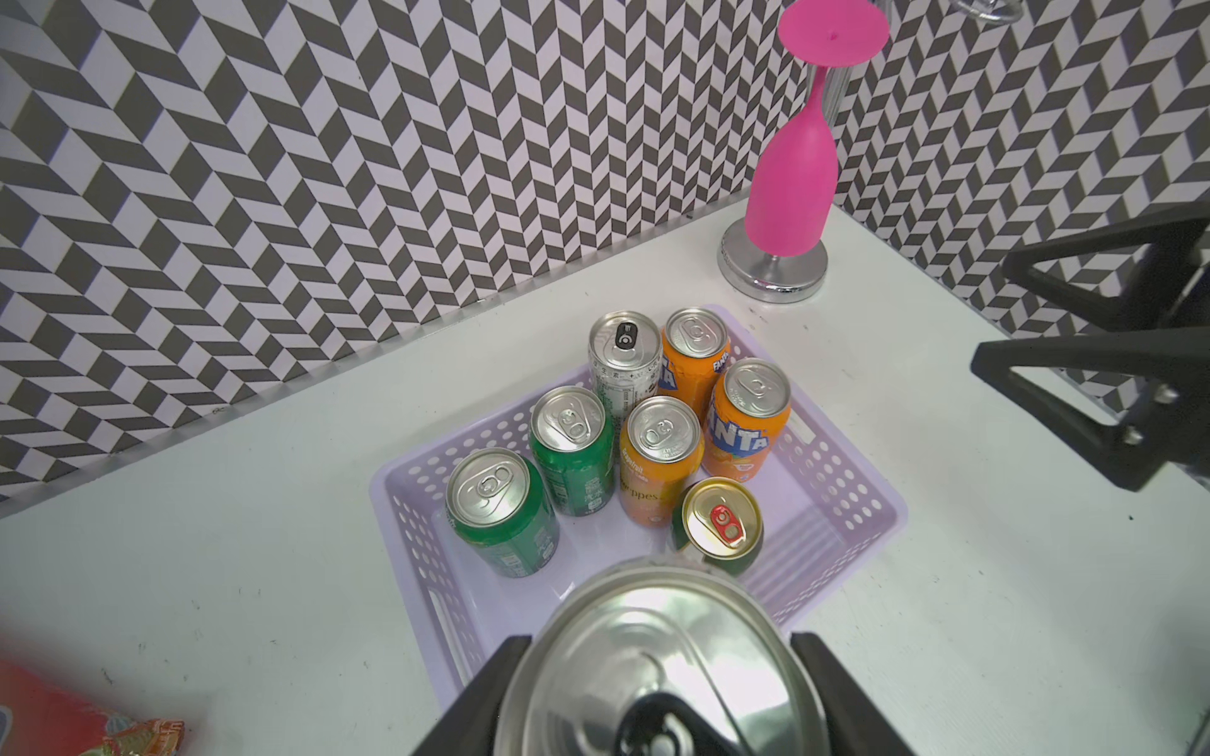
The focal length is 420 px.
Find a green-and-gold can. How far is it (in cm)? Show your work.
Location: (716, 518)
Edges: (677, 505), (762, 539)
Size in the image = sqrt((762 - 677)^2 + (539 - 505)^2) = 92 px
Real size ≈ 5.9 cm
Depth = focal length * real size / size in the image = 420 * 5.9 / 92 = 26.9 cm
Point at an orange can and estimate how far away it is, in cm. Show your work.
Location: (750, 402)
Edges: (708, 409), (781, 430)
Size in the image = sqrt((781 - 708)^2 + (430 - 409)^2) = 76 px
Real size ≈ 5.9 cm
Depth = focal length * real size / size in the image = 420 * 5.9 / 76 = 32.6 cm
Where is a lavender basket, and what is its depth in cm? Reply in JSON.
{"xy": [834, 510], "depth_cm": 39.8}
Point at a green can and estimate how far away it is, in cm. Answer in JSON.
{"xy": [498, 508], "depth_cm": 28.1}
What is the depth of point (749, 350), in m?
0.41
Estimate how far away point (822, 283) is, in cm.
57.3
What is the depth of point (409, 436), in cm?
43.4
